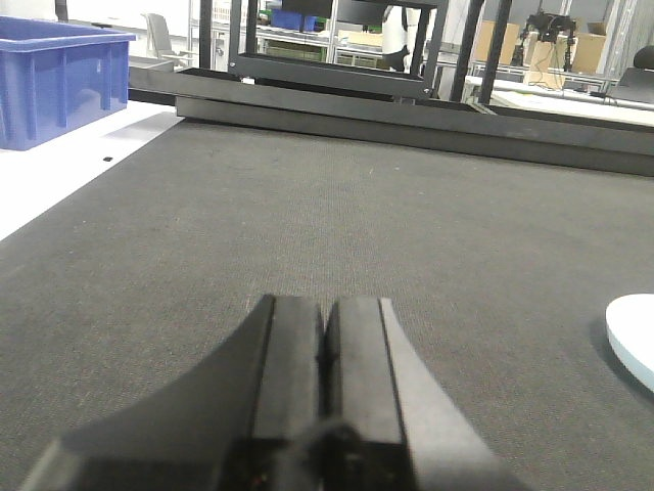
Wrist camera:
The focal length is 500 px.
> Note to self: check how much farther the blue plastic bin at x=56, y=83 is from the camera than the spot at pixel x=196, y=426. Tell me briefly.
by 74.6 cm
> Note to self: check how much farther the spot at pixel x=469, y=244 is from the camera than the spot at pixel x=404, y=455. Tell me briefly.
by 50.6 cm
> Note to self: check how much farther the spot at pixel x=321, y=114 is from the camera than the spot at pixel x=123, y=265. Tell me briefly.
by 55.5 cm
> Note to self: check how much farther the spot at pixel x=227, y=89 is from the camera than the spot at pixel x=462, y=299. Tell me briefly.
by 59.8 cm
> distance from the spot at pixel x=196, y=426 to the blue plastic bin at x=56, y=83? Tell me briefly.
About 88.2 cm.
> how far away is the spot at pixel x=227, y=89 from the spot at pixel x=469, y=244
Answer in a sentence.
It's about 66.7 cm.
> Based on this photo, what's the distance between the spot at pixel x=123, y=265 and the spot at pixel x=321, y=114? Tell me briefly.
About 63.5 cm, straight-line.
